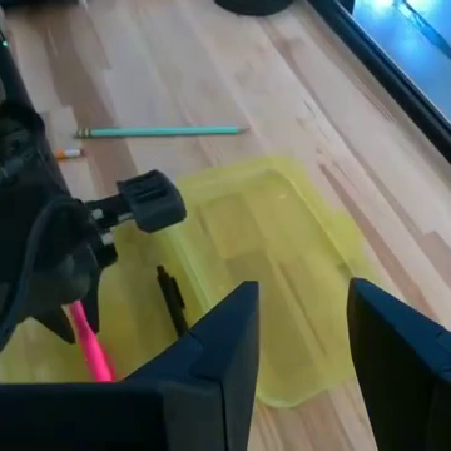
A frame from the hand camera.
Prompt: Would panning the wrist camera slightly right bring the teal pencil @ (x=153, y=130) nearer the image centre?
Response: no

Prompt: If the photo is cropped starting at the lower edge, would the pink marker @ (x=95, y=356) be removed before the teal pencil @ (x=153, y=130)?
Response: yes

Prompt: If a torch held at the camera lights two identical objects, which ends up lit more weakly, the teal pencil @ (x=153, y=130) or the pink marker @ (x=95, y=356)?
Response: the teal pencil

